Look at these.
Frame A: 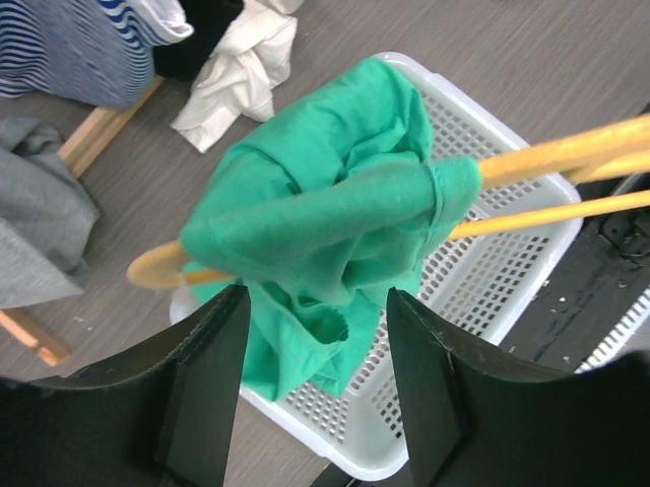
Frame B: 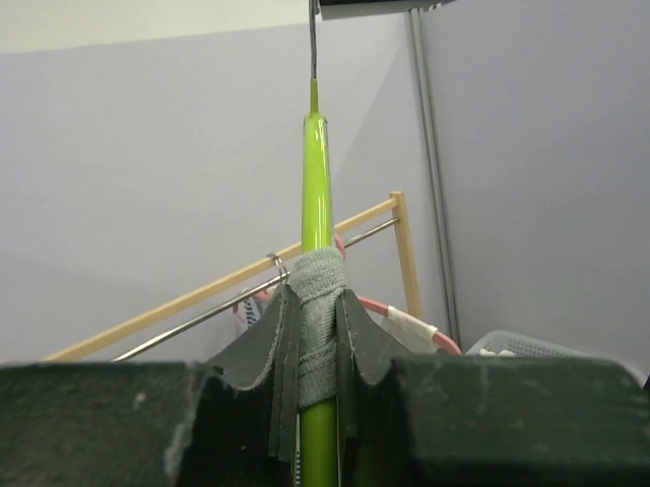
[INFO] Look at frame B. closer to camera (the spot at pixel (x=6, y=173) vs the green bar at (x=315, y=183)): The green bar at (x=315, y=183).
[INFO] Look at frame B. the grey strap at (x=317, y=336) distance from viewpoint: 12.4 cm.
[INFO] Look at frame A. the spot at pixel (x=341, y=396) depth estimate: 44.4 cm.
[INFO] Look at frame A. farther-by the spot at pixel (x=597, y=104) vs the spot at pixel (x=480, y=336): 11.9 cm.
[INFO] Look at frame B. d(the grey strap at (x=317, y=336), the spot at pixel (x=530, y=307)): 102.3 cm.
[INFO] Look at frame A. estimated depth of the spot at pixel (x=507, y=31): 49.6 cm.
